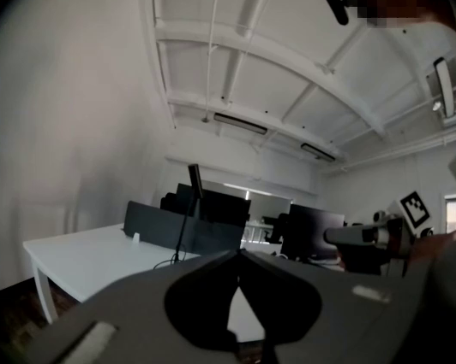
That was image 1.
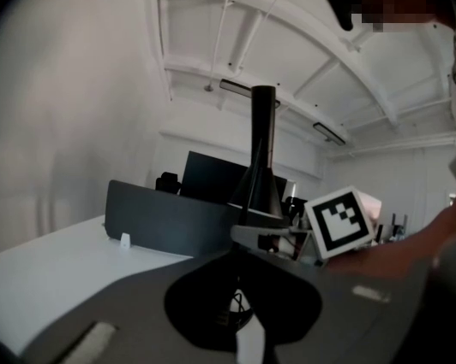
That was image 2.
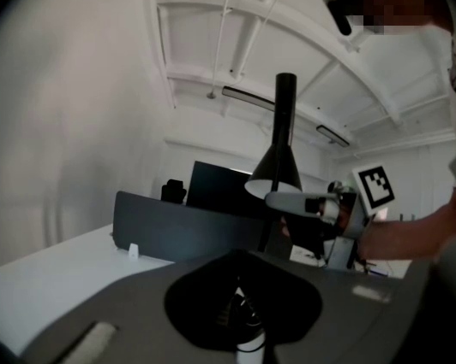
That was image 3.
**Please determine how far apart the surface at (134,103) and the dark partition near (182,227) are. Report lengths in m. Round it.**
approximately 2.1 m

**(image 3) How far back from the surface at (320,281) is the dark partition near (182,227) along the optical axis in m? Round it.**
approximately 0.4 m

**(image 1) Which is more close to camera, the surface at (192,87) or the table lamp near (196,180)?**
the table lamp near (196,180)

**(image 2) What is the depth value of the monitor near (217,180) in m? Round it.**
approximately 0.7 m

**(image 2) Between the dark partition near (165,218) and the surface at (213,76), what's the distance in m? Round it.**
approximately 2.9 m

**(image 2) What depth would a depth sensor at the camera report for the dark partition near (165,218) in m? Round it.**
approximately 0.5 m

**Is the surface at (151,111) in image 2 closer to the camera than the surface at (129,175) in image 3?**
nope

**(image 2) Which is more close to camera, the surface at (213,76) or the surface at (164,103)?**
the surface at (213,76)

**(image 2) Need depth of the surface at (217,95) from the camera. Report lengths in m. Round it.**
approximately 3.0 m

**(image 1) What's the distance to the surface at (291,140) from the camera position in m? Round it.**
approximately 3.6 m

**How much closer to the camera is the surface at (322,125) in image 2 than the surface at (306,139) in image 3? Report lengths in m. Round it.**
1.4 m

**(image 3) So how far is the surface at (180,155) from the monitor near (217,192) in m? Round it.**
approximately 3.0 m

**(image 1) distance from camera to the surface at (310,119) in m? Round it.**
approximately 2.7 m

